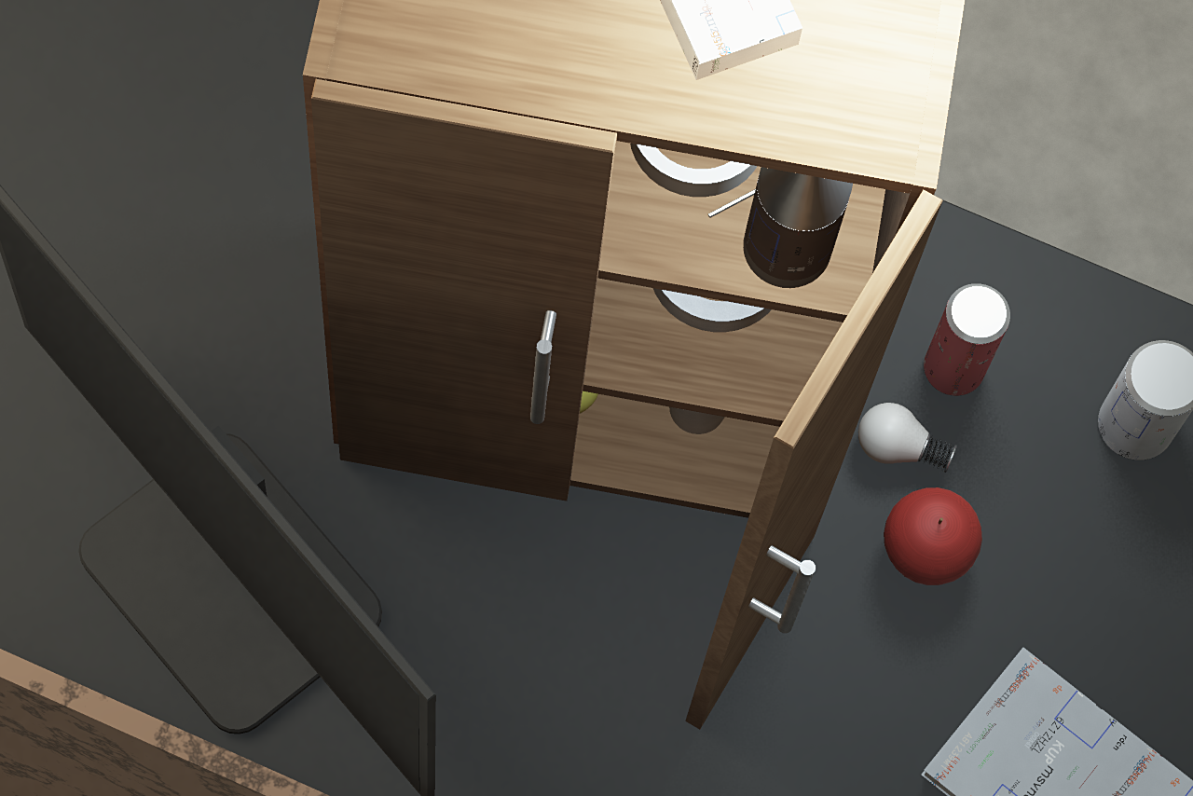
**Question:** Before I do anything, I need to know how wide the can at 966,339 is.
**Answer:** It measures about 5 centimeters.

